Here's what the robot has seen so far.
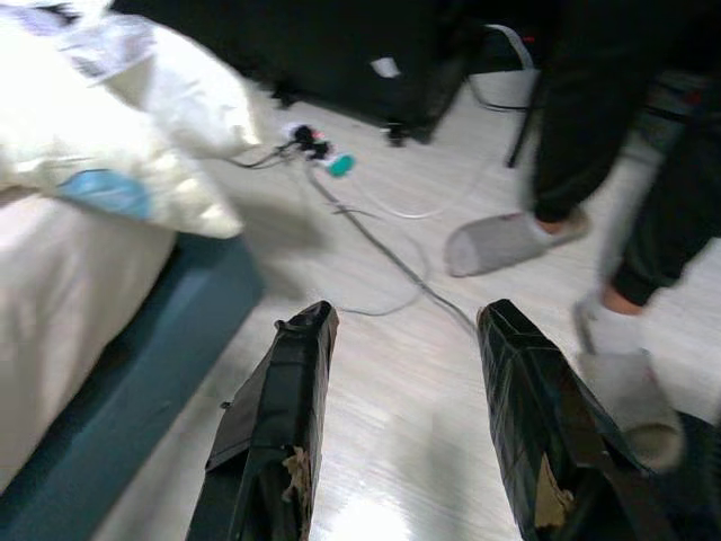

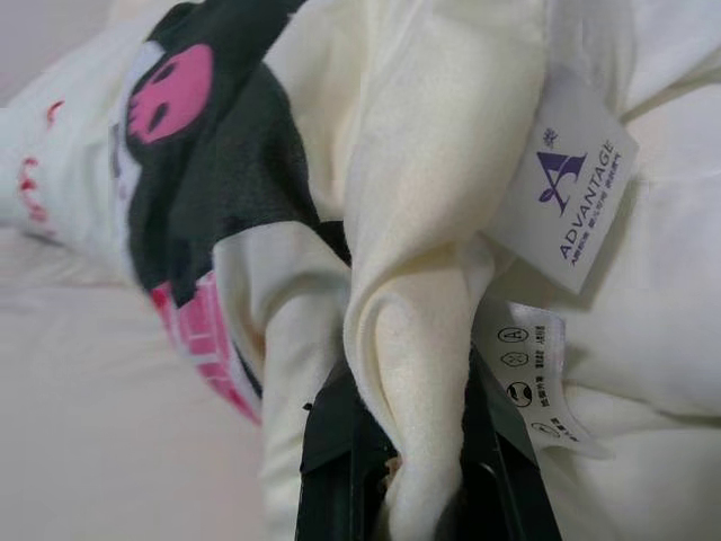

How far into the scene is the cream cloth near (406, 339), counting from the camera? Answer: about 0.063 m
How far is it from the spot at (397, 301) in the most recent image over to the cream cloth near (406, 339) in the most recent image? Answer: about 0.005 m
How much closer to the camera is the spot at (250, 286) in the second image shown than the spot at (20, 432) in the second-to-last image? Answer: 0.368 m
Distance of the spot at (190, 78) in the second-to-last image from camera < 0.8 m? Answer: yes
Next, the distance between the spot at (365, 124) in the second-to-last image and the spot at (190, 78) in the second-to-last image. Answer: about 0.641 m
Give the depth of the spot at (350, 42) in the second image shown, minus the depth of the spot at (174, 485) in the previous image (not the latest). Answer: -0.610 m
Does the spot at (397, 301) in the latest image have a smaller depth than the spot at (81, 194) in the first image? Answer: yes
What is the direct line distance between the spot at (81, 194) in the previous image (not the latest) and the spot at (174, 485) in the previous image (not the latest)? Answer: about 0.520 m
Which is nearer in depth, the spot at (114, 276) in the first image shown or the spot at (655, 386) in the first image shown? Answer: the spot at (114, 276) in the first image shown
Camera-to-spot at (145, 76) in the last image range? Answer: about 0.164 m
